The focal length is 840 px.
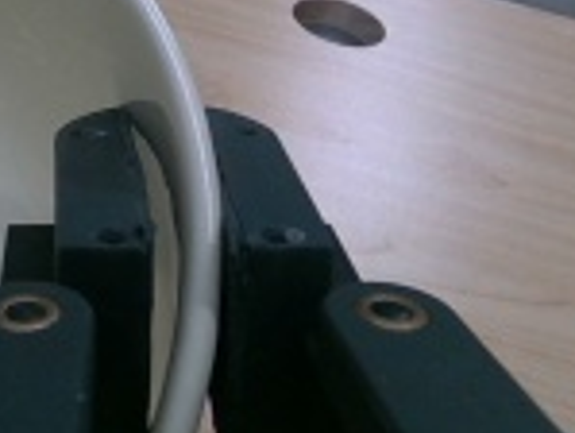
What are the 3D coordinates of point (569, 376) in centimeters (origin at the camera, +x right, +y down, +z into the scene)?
(9.0, 5.2, 31.5)

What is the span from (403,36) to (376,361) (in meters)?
0.410

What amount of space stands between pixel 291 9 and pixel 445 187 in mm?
140

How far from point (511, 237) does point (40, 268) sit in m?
0.308

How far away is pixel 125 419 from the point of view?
0.074 metres

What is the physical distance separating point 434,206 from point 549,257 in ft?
0.150

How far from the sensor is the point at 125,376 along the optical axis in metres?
0.074

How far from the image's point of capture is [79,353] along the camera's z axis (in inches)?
2.41

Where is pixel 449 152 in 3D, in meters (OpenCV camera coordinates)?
(0.068, -0.029, 0.393)

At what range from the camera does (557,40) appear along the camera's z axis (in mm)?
503

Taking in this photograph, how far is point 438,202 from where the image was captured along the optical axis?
0.364 m

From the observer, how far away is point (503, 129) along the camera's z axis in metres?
0.419

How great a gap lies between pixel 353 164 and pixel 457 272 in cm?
6.2

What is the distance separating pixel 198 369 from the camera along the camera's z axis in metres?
0.074

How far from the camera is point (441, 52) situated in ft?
1.505

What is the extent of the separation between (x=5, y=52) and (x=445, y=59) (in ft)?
1.176

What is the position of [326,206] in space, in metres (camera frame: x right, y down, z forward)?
(0.013, -0.004, 0.342)

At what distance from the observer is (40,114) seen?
127 millimetres
